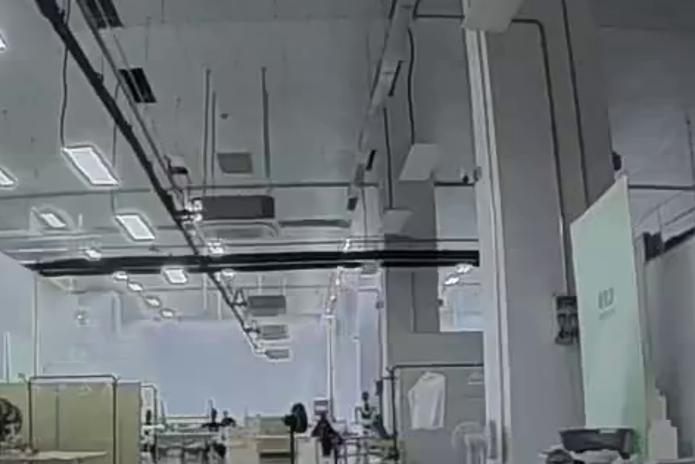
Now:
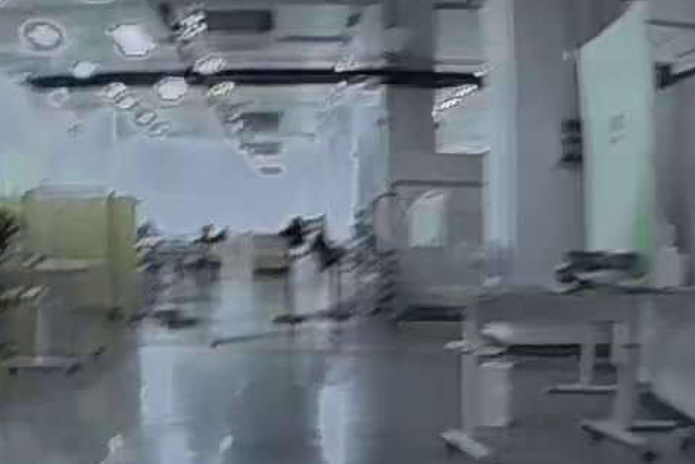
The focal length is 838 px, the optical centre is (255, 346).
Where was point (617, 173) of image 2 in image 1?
[609, 347]
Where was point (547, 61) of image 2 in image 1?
[540, 235]
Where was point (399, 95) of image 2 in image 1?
[398, 276]
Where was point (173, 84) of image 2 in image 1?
[177, 270]
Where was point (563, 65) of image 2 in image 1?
[556, 239]
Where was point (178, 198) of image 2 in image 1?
[184, 383]
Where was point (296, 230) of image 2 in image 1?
[299, 415]
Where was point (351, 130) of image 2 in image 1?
[353, 312]
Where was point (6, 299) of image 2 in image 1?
out of view
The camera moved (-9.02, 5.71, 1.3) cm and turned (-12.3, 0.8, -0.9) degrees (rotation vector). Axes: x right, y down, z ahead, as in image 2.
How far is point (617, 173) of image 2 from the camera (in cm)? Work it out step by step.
In image 1: (609, 347)
Lens distortion: too large to triangulate
Estimated depth ~ 419.6 cm
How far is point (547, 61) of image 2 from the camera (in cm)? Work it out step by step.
In image 1: (540, 235)
Lens distortion: too large to triangulate
Estimated depth ~ 599.9 cm
